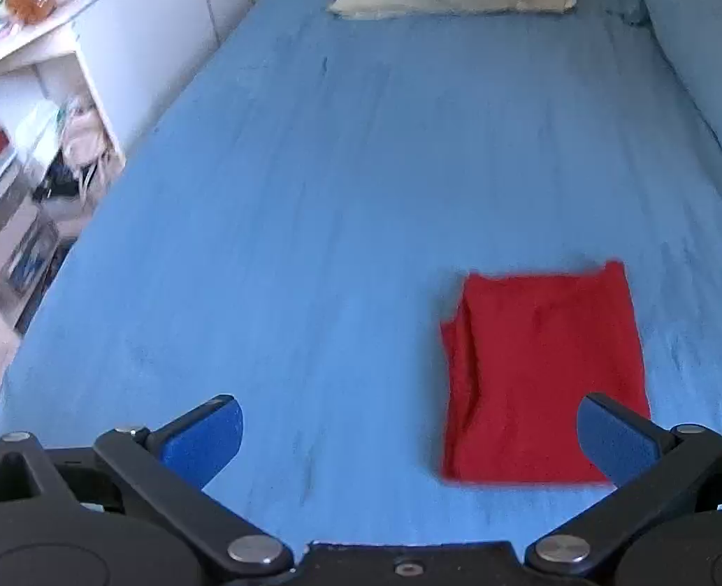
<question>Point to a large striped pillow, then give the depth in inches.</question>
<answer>large striped pillow not found</answer>
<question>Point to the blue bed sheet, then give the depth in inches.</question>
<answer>column 312, row 214, 31 in</answer>
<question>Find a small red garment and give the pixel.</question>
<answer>column 546, row 368</answer>
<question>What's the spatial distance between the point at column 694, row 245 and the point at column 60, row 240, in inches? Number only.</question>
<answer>59</answer>
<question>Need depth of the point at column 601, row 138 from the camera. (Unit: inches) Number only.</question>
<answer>32</answer>
